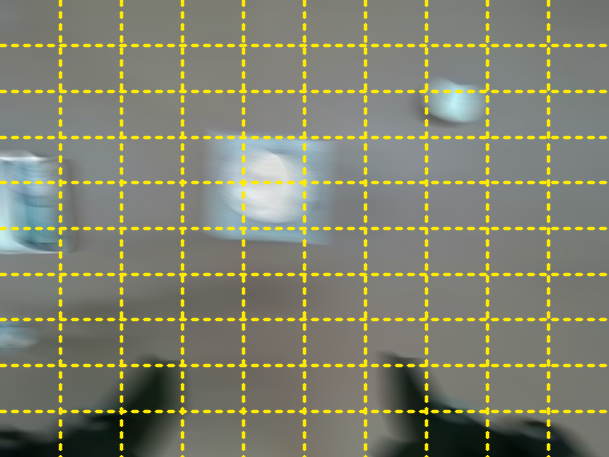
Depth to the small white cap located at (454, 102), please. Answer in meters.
I'd estimate 0.518 metres.
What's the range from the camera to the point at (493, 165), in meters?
I'd say 0.555 metres.
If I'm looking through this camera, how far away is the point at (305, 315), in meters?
0.592 metres or so.
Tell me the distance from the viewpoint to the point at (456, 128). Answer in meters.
0.551 metres from the camera.
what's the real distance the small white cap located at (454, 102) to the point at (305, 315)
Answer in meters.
That's roughly 0.388 metres.
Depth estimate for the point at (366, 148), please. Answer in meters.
The point at (366, 148) sits about 0.559 metres away.
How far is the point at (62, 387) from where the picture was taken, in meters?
Looks like 0.621 metres.
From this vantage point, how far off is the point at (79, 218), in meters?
Somewhere near 0.586 metres.
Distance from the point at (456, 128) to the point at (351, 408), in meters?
roughly 0.477 metres
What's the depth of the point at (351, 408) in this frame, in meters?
Its depth is about 0.607 metres.
